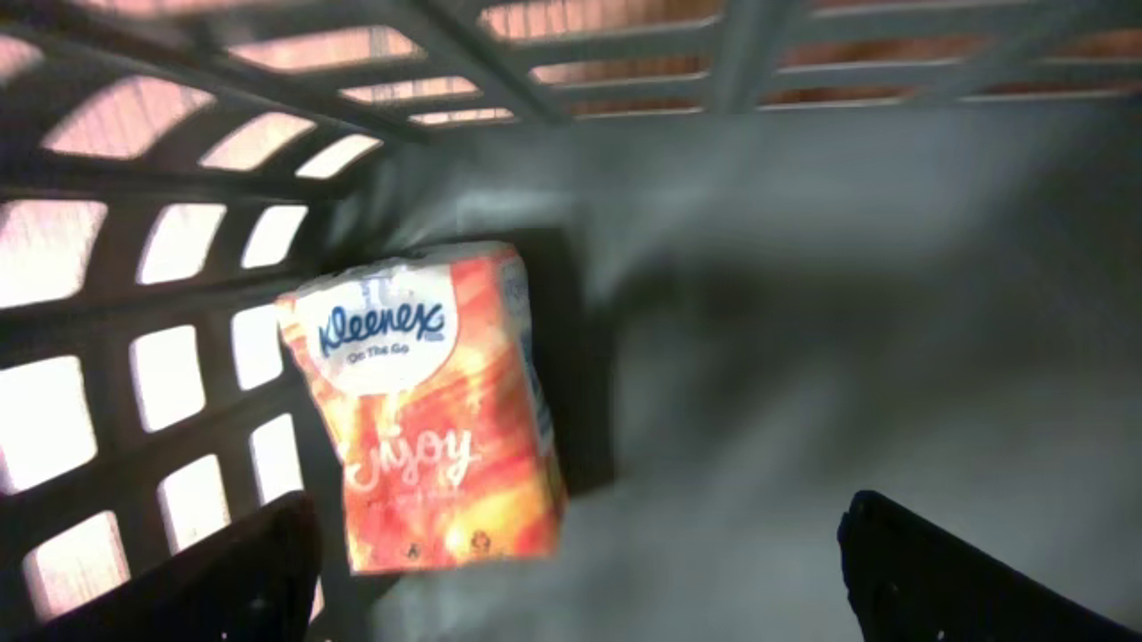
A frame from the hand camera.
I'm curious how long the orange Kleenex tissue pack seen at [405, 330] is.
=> 7.4 centimetres
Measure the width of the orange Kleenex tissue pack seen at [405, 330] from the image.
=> 4.9 centimetres
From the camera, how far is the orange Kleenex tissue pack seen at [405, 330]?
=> 12.6 centimetres
